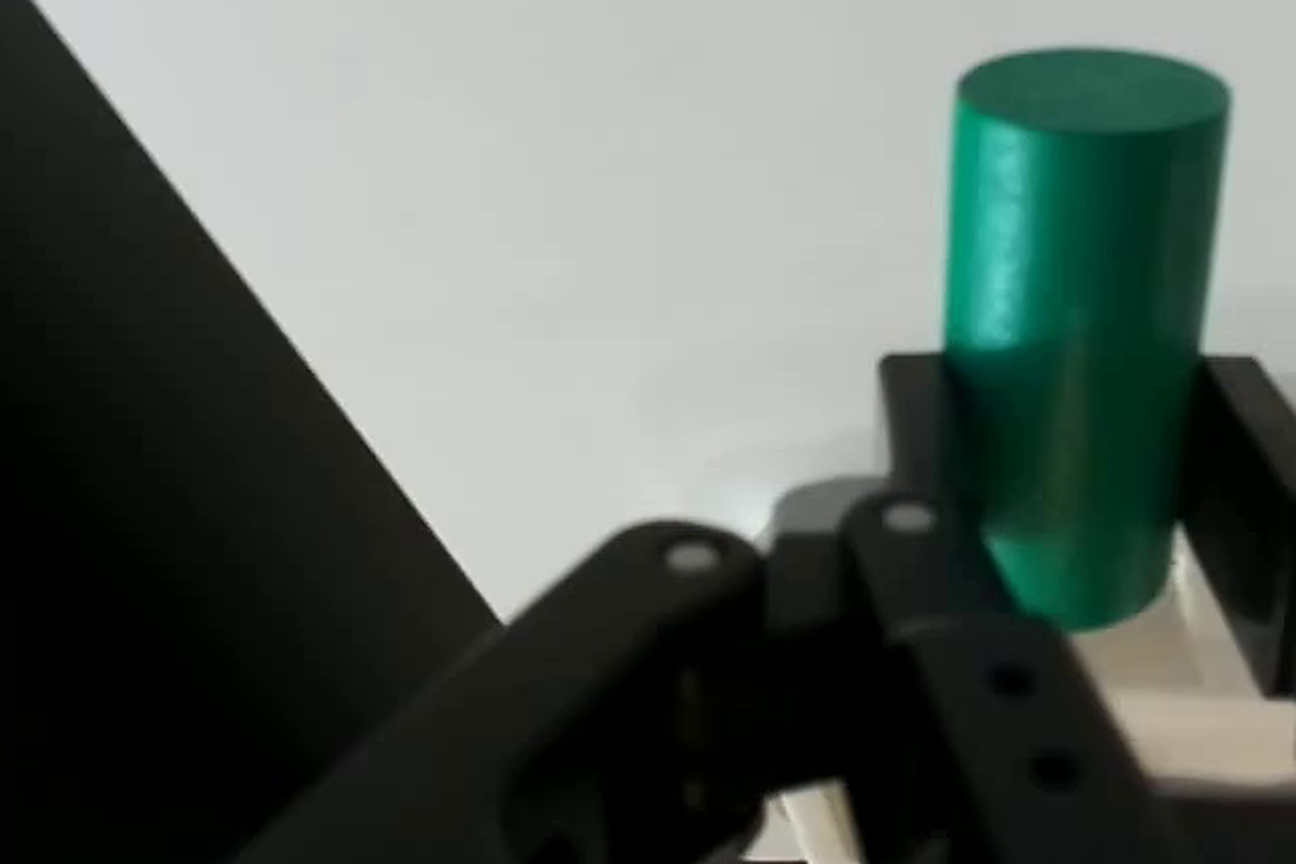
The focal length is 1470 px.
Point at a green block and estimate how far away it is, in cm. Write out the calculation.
Position in the image: (1084, 199)
Opposite edges: (944, 322), (1198, 351)
Span in pixels = sqrt((1198 - 944)**2 + (351 - 322)**2) = 256 px
Physical span ~ 2.7 cm
Depth = focal length * physical span / span in pixels = 1470 * 2.7 / 256 = 15.5 cm
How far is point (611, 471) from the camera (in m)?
0.485
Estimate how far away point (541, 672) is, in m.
0.106
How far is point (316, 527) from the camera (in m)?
0.720
